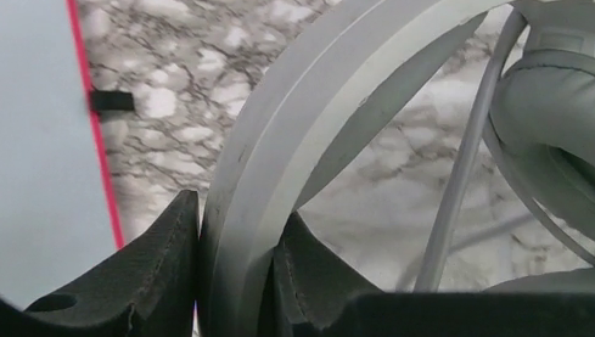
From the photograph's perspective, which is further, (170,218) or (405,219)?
(405,219)

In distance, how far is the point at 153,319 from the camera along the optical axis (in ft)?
0.264

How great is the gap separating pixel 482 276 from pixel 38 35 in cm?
32.5

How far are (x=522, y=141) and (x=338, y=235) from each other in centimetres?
20.0

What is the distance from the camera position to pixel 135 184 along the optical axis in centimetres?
34.6

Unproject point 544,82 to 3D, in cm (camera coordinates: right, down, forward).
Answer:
(7.2, -2.5, 15.7)

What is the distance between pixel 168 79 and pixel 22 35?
0.096m

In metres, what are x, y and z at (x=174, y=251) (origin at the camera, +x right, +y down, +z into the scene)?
(-0.024, 0.016, 0.100)

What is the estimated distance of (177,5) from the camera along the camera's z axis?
35.3 cm

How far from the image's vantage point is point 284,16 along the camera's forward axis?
0.361 m

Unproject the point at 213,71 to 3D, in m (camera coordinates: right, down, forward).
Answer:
(-0.058, -0.067, 0.355)

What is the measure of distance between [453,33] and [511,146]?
0.234 ft

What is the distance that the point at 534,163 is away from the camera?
174mm

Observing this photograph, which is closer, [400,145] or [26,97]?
[26,97]

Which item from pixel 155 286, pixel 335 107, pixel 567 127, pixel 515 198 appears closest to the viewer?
pixel 155 286

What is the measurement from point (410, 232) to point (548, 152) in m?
0.201

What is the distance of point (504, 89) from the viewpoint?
0.554 ft

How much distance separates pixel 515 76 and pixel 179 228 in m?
0.114

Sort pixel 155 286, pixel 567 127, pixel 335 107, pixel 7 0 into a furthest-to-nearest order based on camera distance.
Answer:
pixel 7 0, pixel 567 127, pixel 335 107, pixel 155 286

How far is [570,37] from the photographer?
0.147 m

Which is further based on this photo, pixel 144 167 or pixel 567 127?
pixel 144 167

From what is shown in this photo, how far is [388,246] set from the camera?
0.363m

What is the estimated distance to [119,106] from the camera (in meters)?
0.324
